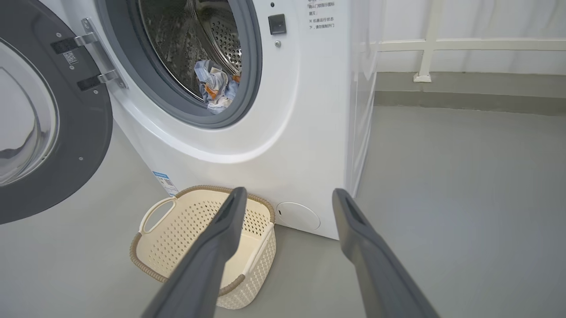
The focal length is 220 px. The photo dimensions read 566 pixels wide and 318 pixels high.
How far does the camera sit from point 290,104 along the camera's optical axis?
31.0 cm

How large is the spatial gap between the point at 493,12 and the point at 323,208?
3.104ft

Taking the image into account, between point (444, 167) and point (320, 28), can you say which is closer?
point (320, 28)

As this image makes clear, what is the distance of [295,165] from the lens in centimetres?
37.1

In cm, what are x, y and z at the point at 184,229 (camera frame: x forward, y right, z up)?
(52.6, -24.1, -17.5)

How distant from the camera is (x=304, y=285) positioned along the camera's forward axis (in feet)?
1.35

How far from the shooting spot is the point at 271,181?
42.5cm

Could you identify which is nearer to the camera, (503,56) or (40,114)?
(40,114)

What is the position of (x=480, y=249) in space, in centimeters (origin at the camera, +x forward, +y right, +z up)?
(40.0, 38.0, -17.6)

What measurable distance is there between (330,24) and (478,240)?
0.49m

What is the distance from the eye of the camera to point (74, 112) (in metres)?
0.40

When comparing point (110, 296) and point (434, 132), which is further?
point (434, 132)

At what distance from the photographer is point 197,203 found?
21.29 inches

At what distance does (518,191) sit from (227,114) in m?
0.68

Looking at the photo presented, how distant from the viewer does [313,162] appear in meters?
0.35

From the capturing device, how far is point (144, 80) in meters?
0.43

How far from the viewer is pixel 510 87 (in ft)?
2.50

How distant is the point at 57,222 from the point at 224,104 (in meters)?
0.78

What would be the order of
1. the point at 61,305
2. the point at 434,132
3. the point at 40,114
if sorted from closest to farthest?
the point at 40,114, the point at 61,305, the point at 434,132

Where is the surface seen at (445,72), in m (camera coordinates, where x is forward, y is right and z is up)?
(0.933, 0.719, 0.380)

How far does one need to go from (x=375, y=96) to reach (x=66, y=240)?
119.6 cm

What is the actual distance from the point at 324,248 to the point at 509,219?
393 mm

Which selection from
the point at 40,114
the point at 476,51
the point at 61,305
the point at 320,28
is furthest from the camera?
the point at 476,51
